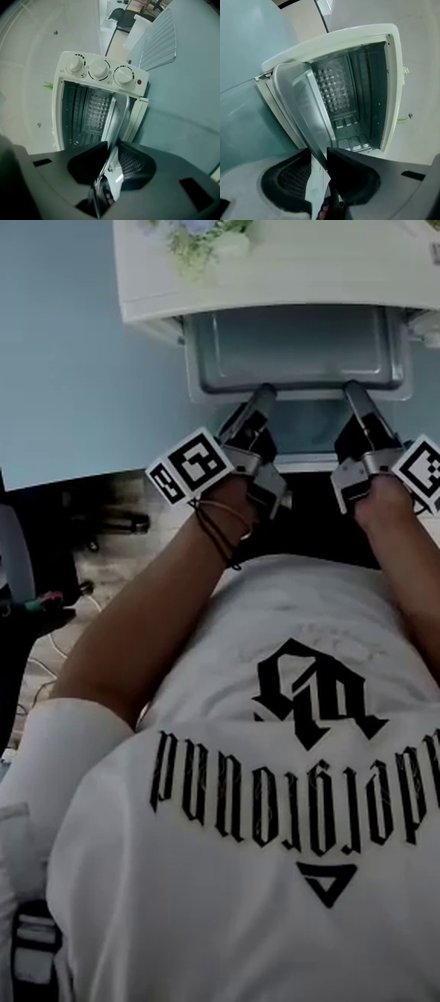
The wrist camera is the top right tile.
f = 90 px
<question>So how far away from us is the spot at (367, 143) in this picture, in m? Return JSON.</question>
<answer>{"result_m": 0.31}</answer>
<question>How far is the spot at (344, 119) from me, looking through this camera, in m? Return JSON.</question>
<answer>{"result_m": 0.46}</answer>
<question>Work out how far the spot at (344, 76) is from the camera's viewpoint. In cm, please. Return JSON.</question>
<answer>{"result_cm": 37}</answer>
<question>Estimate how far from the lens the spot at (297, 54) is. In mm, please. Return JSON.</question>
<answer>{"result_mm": 112}</answer>
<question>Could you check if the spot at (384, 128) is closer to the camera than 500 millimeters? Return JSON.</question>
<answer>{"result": true}</answer>
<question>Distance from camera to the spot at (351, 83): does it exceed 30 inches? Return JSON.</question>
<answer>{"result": false}</answer>
